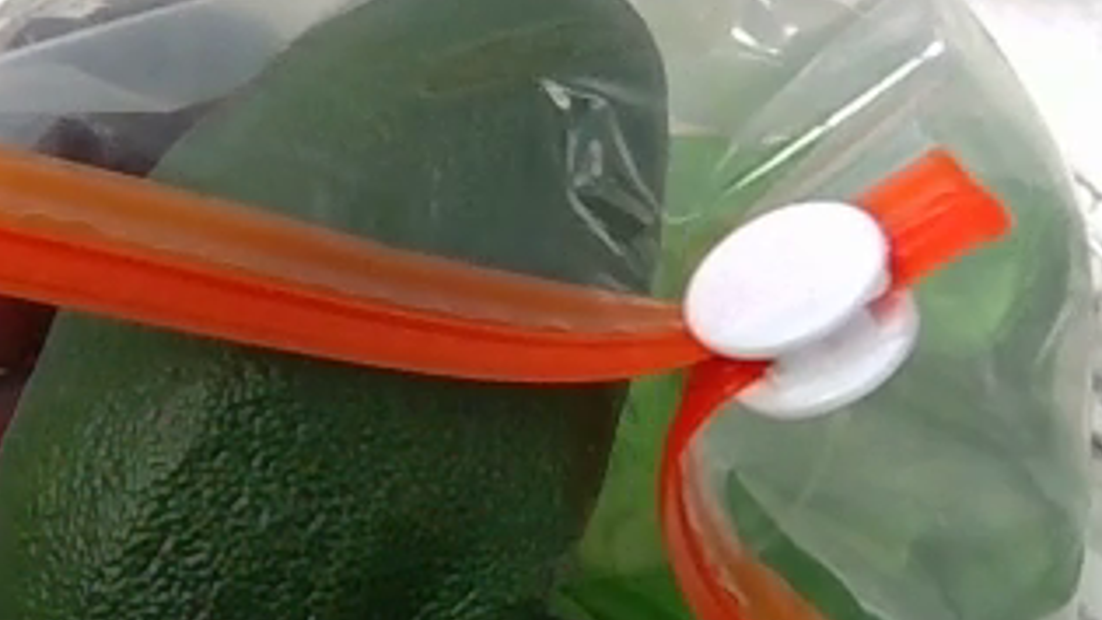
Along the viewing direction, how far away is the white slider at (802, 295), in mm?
About 120 millimetres
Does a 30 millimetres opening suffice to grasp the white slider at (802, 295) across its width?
Yep
